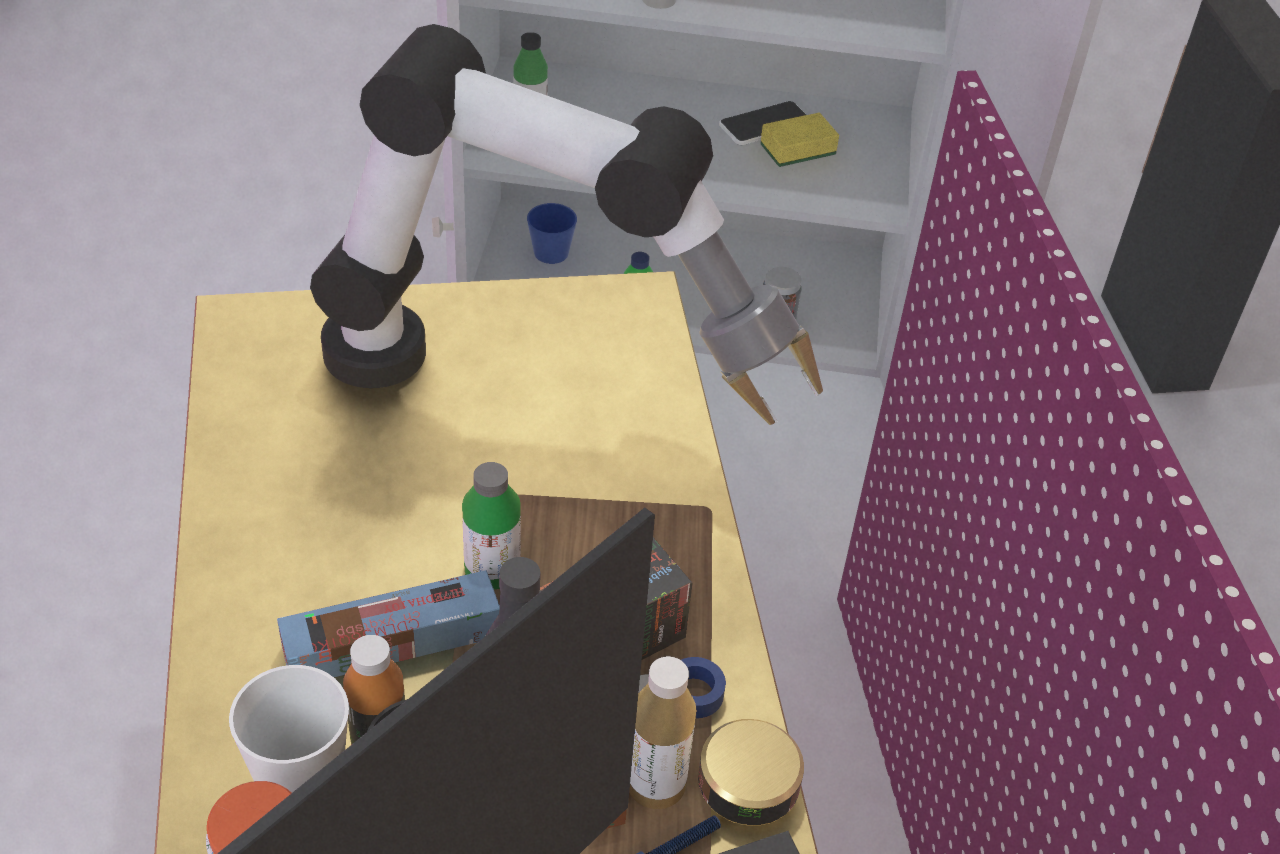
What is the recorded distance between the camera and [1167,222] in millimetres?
2539

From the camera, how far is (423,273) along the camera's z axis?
2748mm

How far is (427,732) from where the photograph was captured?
32.90 inches

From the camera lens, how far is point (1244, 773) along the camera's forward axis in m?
1.168

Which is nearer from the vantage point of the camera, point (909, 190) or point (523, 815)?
point (523, 815)

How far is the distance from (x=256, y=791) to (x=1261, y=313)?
2.191 meters

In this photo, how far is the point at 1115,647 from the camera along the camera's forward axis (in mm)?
1373

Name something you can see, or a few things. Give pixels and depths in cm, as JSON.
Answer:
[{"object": "bottle", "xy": [490, 522], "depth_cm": 139.4}, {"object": "bolt", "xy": [687, 837], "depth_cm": 127.4}]

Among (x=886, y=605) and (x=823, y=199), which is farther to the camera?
(x=823, y=199)

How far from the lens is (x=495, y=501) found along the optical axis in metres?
1.388

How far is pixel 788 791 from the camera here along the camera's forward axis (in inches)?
50.62

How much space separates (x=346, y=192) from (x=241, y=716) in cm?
179.3

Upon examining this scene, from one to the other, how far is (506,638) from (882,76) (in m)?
1.930

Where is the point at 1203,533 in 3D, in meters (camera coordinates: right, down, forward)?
(0.433, 0.082, 1.226)

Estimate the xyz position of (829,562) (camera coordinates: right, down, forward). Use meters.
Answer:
(0.278, 0.199, 2.341)

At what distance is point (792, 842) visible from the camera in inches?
48.64

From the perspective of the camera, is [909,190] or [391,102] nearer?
[391,102]

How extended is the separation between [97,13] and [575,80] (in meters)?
1.219
